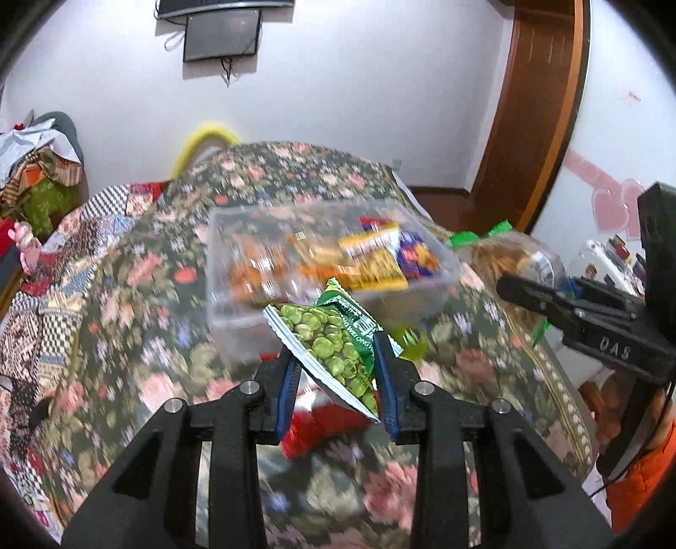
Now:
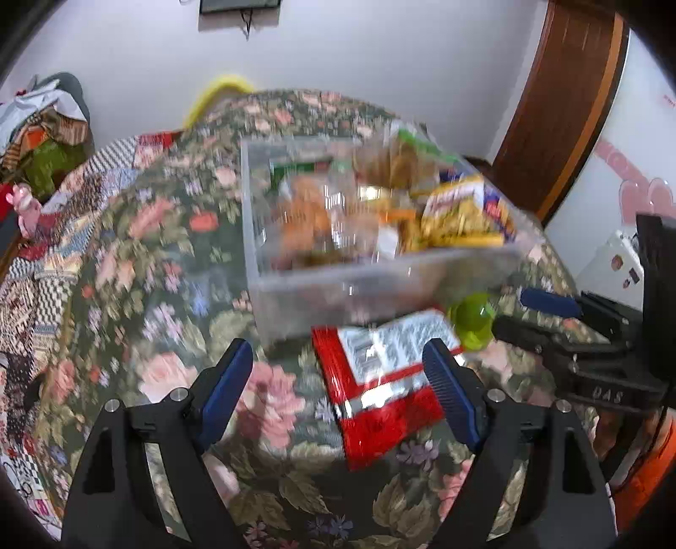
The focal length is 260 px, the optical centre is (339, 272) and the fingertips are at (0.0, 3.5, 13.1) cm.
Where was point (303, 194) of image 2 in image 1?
[246, 258]
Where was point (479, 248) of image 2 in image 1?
[390, 291]
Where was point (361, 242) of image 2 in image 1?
[294, 289]
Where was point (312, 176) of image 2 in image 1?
[254, 244]
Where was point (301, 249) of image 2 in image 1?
[244, 299]
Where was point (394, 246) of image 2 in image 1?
[317, 292]
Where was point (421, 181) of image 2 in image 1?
[348, 233]
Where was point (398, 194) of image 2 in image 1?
[327, 246]
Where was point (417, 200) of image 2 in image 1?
[342, 250]
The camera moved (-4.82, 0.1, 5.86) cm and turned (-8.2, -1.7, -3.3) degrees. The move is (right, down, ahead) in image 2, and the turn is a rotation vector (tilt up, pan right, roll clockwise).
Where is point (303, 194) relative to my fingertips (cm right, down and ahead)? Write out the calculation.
Match in image 1: (246, 258)
Lens distortion: too large to triangulate
Depth: about 14.1 cm
Right of the camera: about -2.0 cm
Down from the camera: about -4.4 cm
From the fingertips = (right, down, depth) - fingertips = (-2.0, -4.4, 14.1) - (0.0, 3.5, 13.1) = (-2.0, -7.9, 1.0) cm
Is that point where the fingertips would close? no
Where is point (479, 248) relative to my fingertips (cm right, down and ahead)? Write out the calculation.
Match in image 1: (390, 291)
Lens distortion: too large to triangulate
Depth: about 15.7 cm
Right of the camera: about 9.5 cm
Down from the camera: about -1.6 cm
From the fingertips = (right, down, depth) - fingertips = (9.5, -1.6, 15.7) - (0.0, 3.5, 13.1) = (9.5, -5.1, 2.6) cm
Is that point where the fingertips would close? no
